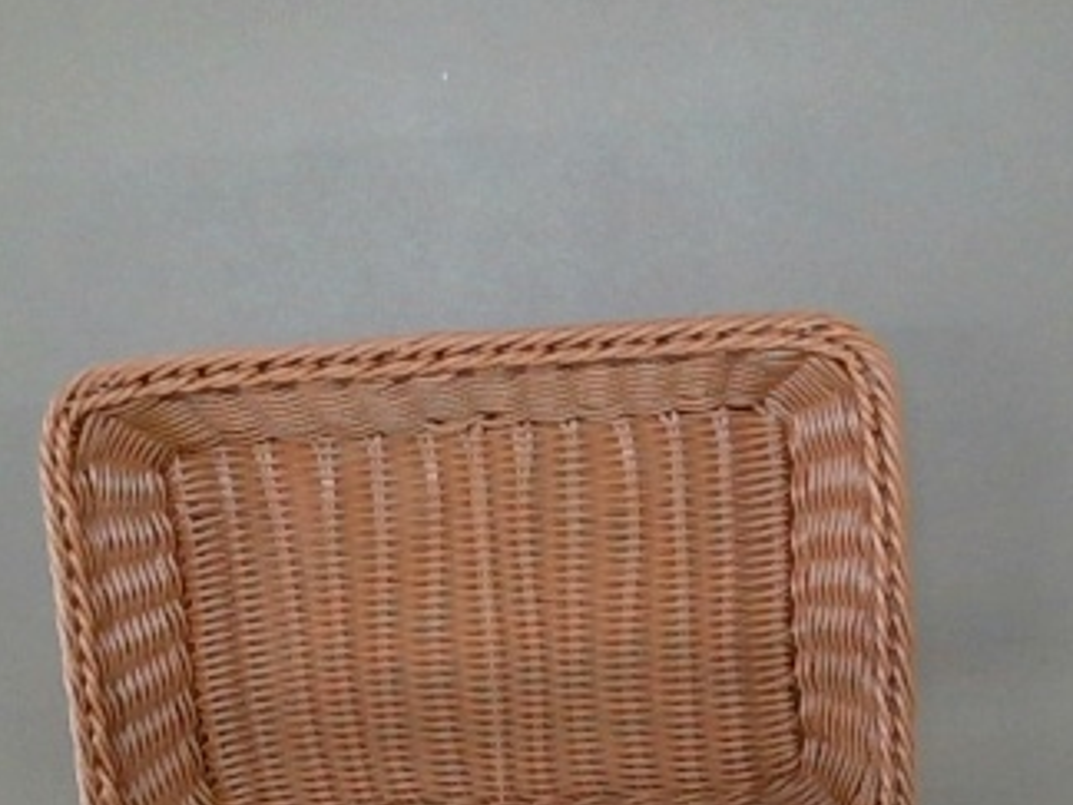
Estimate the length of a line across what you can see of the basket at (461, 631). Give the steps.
True size ~ 34.1 cm
Edges: (68, 657), (908, 604)
Size in the image = sqrt((908 - 68)**2 + (657 - 604)**2) = 842 px
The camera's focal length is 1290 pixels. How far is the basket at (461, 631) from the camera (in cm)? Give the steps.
Depth = focal length * true size / size in the image = 1290 * 34.1 / 842 = 52.2 cm
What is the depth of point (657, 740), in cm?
58.5
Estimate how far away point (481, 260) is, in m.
0.556
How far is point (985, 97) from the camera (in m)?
0.540
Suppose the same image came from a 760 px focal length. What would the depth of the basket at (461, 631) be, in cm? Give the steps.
Depth = focal length * true size / size in the image = 760 * 34.1 / 842 = 30.8 cm
